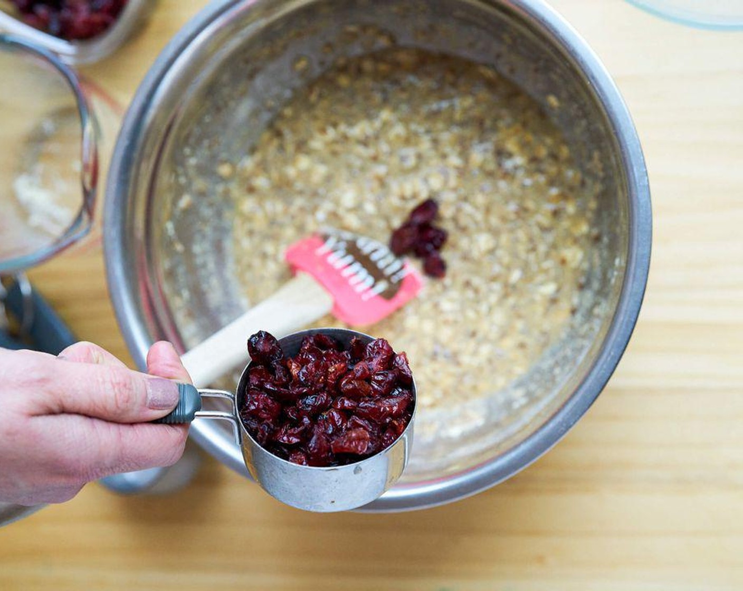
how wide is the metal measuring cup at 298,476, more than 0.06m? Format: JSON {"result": true}
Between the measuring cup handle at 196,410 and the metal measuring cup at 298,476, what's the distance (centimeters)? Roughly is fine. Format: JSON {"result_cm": 5}
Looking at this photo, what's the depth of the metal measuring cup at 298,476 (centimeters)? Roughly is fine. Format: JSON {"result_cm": 44}
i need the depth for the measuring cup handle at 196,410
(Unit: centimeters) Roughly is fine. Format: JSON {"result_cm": 44}
